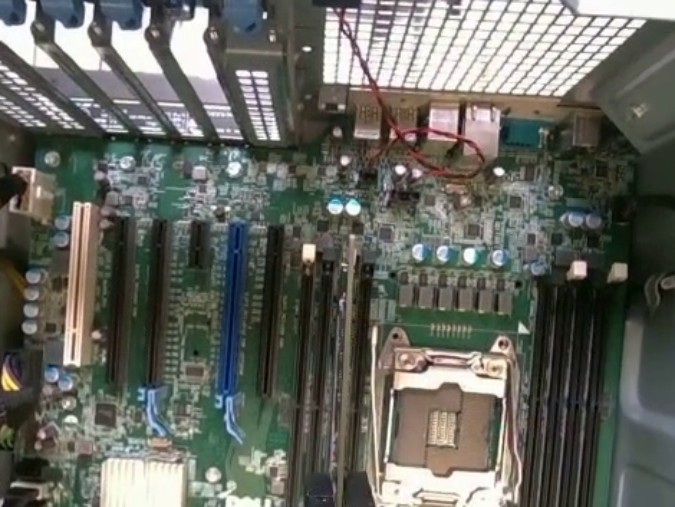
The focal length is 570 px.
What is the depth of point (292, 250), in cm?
30.2
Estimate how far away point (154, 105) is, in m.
0.25
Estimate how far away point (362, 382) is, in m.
0.30
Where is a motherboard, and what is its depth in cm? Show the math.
Position in the image: (252, 322)
Endpoints: (28, 348), (621, 332)
Size in pixels = √((621 - 28)² + (348 - 332)²) = 593 px
Real size ≈ 31.5 cm
Distance from the camera = focal length · real size / size in pixels = 570 · 31.5 / 593 = 30.3 cm
